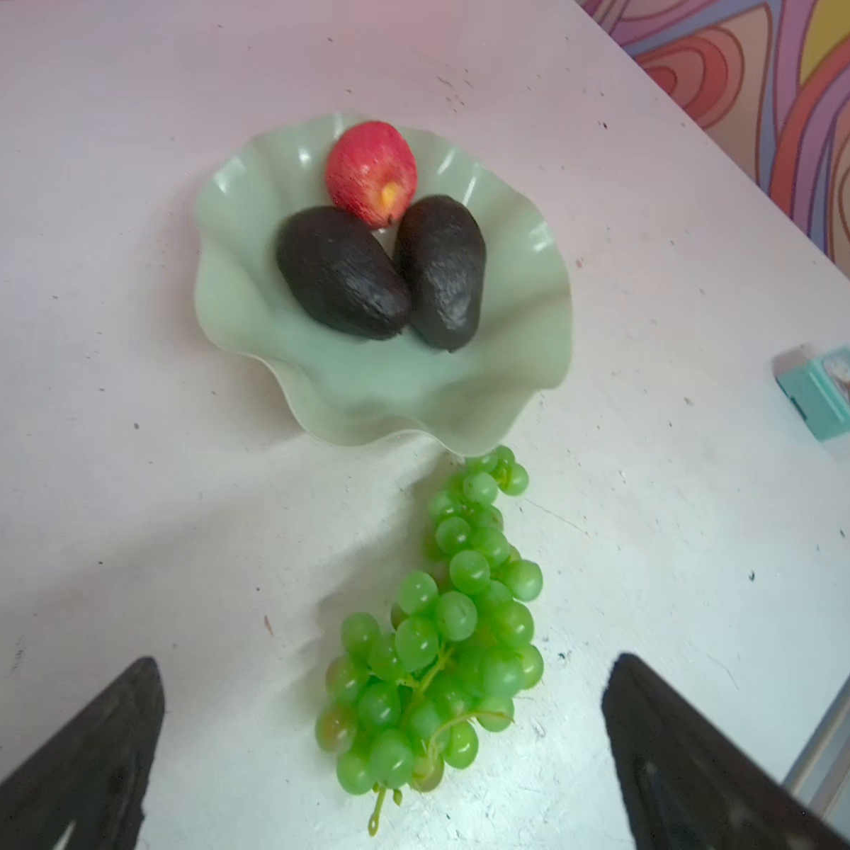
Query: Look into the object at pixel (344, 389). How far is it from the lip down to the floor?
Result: 5.8 cm
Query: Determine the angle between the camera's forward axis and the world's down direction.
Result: 32°
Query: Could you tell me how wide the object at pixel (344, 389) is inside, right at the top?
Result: 20.8 cm
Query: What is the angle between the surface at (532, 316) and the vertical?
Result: 37°
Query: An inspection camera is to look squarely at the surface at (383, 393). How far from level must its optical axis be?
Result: 90°
